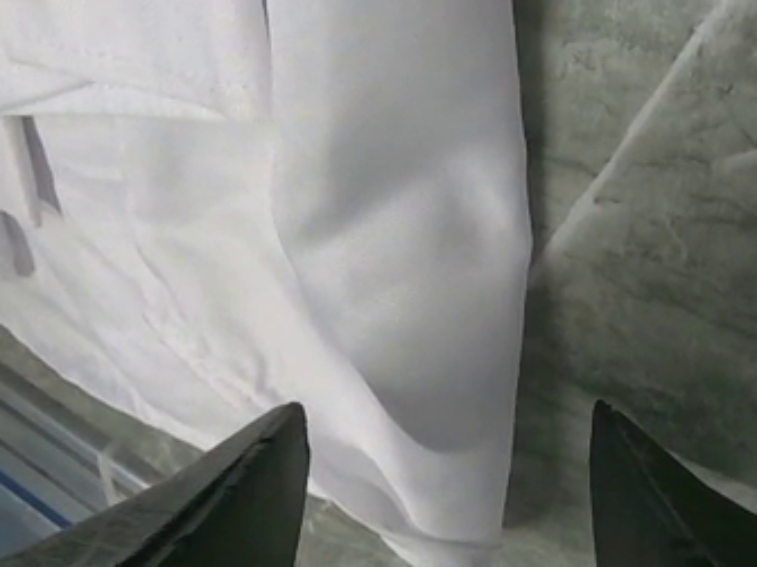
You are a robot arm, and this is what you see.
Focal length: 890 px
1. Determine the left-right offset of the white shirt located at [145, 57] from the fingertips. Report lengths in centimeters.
5.3 centimeters left
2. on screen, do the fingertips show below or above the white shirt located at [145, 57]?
below
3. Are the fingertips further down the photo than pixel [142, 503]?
no
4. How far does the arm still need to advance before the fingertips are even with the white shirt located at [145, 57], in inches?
2.1 inches
